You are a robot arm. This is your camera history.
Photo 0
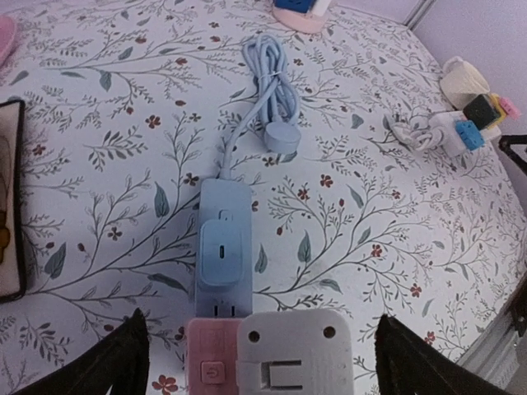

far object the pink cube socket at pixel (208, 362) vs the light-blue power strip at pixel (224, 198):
the light-blue power strip
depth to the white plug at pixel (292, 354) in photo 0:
4.6 inches
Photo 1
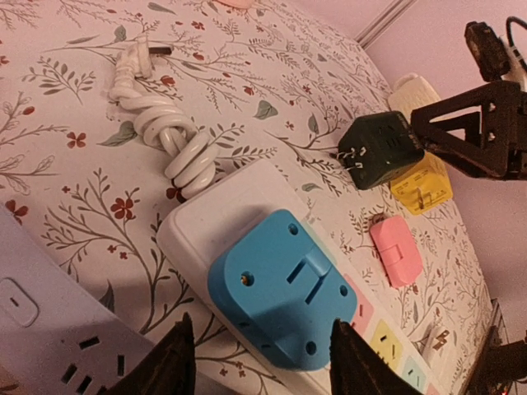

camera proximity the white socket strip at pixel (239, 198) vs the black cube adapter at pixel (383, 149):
the white socket strip
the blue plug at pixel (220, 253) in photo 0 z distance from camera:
6.6 inches
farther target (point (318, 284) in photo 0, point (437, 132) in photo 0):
point (437, 132) in photo 0
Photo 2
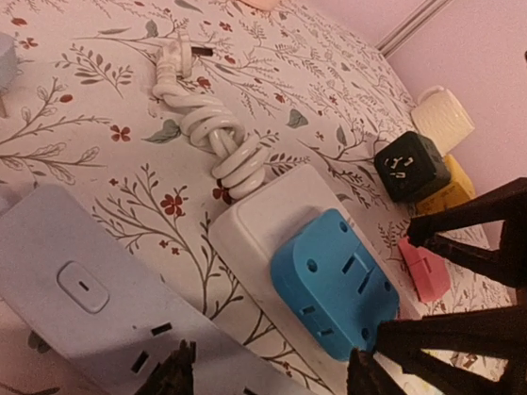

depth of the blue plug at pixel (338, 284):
5.2 inches
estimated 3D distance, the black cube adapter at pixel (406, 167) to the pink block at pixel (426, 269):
3.9 inches
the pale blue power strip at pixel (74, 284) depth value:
3.5 inches
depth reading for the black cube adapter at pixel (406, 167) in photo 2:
11.5 inches
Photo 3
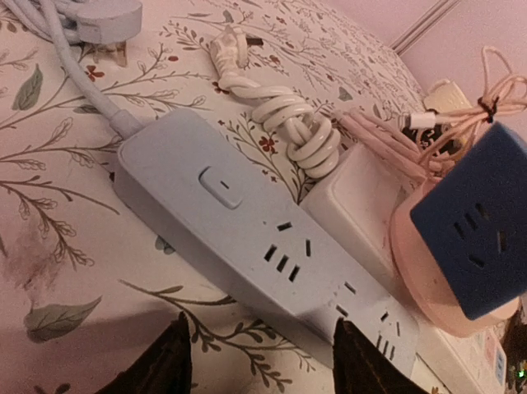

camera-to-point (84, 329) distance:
3.0 inches
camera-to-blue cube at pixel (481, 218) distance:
3.7 inches
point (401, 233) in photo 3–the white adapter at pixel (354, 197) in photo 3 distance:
1.3 inches
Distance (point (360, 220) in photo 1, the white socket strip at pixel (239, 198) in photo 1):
5.8 inches
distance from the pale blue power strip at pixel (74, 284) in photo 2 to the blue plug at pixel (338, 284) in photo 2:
4.1 inches
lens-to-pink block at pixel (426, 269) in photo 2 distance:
10.0 inches
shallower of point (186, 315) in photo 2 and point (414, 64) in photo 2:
point (186, 315) in photo 2
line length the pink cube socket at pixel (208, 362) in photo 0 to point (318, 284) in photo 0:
6.0 inches
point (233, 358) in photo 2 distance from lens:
4.3 inches
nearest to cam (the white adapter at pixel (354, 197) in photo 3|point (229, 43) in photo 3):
the white adapter at pixel (354, 197) in photo 3
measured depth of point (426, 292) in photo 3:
4.9 inches
